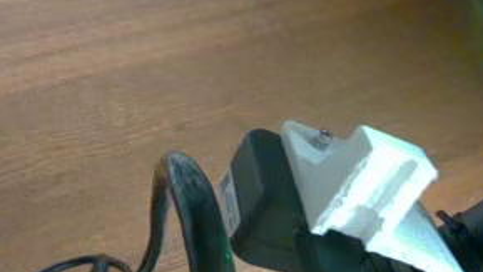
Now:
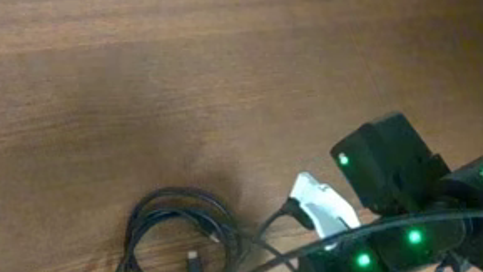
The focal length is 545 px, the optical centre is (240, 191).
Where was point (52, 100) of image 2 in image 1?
[20, 142]
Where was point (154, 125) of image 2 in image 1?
[124, 151]
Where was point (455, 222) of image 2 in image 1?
moved
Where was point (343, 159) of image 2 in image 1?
moved
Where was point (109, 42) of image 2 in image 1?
[69, 77]
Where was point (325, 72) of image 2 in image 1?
[285, 75]
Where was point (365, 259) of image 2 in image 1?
hidden
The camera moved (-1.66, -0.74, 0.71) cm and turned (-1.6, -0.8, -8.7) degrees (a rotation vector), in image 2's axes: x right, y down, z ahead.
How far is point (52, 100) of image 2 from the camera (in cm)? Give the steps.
Same point in image 1: (20, 142)
Lens distortion: small
Corrected for the turn = (20, 142) rotated by (1.6, 0.8, 8.7) degrees = (39, 95)
Shift in x = 39 - 52 = -13 px
Pixels from centre = 39 - 240 = -201 px
Depth = (focal length × move right - pixels from centre × move ahead) / shift = (545 × (-1.66) - (-201) × 0.71) / (-13) = (-904.7 - (-142.71)) / (-13) = -761.99 / (-13) = 58.6 cm
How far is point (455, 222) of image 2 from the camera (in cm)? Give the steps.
Same point in image 1: it moved, so can't triangulate
Depth by eye ≈ 38.2 cm
